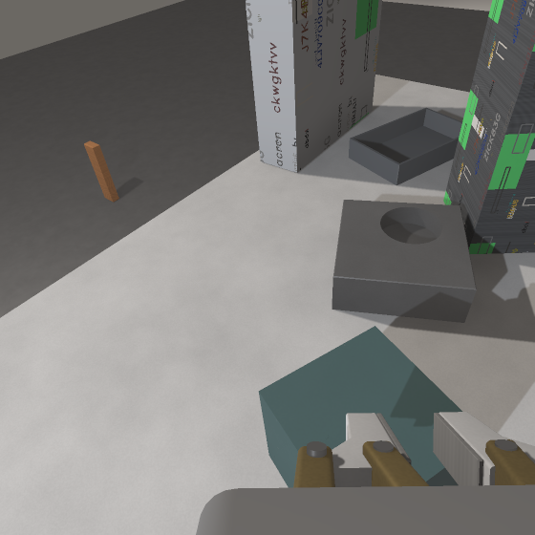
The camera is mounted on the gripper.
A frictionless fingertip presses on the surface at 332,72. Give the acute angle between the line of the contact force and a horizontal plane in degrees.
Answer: Approx. 0°
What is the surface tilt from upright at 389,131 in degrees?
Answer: Approx. 0°
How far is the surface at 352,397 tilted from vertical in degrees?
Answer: Approx. 90°
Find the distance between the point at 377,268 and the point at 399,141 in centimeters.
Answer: Approx. 19.4 cm
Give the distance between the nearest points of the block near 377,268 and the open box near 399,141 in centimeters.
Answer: Approx. 6.0 cm
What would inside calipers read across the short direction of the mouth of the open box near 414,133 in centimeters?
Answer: Approx. 5.3 cm
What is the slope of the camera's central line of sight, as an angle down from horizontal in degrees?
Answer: Approx. 43°
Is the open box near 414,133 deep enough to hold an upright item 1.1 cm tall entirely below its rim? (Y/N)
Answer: Y
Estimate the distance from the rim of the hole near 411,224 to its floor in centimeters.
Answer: Approx. 1.3 cm
